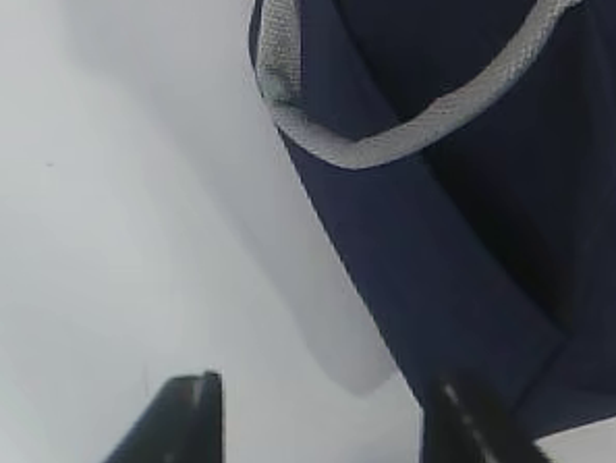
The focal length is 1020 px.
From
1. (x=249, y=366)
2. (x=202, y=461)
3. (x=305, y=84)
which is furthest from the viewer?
(x=249, y=366)

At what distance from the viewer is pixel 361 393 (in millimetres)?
482

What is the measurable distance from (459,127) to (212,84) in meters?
0.218

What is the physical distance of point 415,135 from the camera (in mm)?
326

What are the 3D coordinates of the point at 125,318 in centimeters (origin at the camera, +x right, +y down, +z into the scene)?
(-8.4, 4.0, 47.3)

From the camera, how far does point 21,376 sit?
0.458m

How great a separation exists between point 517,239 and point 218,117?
0.226m

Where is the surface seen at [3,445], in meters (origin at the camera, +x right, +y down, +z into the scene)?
(-0.132, 0.092, 0.450)

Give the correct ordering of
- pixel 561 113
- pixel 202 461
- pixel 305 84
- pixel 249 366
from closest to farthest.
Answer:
pixel 202 461
pixel 561 113
pixel 305 84
pixel 249 366

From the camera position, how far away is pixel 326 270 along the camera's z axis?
0.495m

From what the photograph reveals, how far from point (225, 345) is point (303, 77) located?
0.147 metres

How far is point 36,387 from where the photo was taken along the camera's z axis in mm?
458

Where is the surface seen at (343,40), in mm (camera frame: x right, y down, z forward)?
(13, -69, 367)

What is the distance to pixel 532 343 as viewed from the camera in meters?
0.324

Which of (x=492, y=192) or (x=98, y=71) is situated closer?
(x=492, y=192)

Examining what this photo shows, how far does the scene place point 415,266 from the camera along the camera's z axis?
0.360 meters

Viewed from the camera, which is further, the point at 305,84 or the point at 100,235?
the point at 100,235

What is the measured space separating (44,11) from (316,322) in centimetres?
20.5

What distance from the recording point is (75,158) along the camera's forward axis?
48.9cm

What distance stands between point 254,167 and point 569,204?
0.234 metres

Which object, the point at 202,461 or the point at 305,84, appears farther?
the point at 305,84

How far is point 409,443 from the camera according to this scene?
480 millimetres
